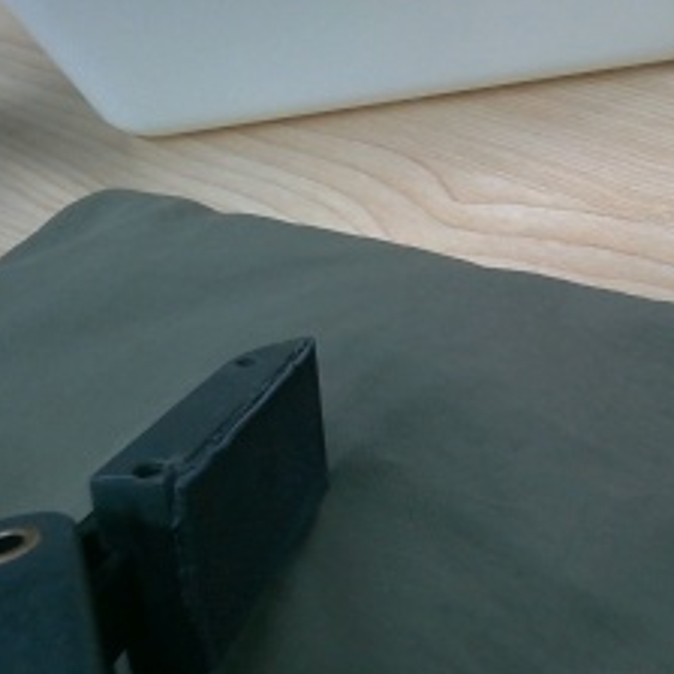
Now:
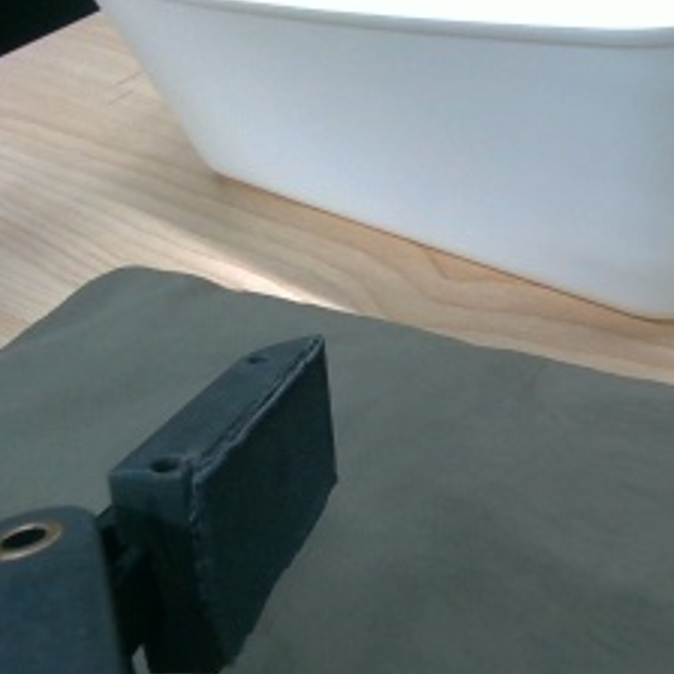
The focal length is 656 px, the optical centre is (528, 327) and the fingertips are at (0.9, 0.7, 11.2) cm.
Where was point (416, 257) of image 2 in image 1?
[423, 178]
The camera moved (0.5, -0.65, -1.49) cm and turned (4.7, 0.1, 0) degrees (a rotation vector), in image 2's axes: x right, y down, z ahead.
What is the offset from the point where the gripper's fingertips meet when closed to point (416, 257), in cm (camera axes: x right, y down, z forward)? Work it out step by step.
Match in image 1: (423, 178)
Lens distortion: small
With the camera's turn undone = (423, 178) rotated by (-4.7, -0.1, 0) degrees = (423, 234)
Disparity in y = 234 − 257 = -23 px
Pixels from centre = 234 − 327 = -93 px
Depth = (focal length × move down − pixels from centre × move ahead) / disparity = (656 × (-0.65) − (-93) × (-1.49)) / (-23) = (-426.4 − 138.57) / (-23) = -564.97 / (-23) = 24.6 cm
Right of the camera = (x − centre x) × depth / focal length = (416 − 528) × 24.6 / 656 = -4.2 cm
Down from the camera = (y − centre y) × depth / focal length = (257 − 327) × 24.6 / 656 = -2.6 cm
From the fingertips = (right, down, depth) − fingertips = (-4.2, -2.6, 24.6) − (0.9, 0.7, 11.2) = (-5.1, -3.3, 13.4) cm
Between the fingers? no
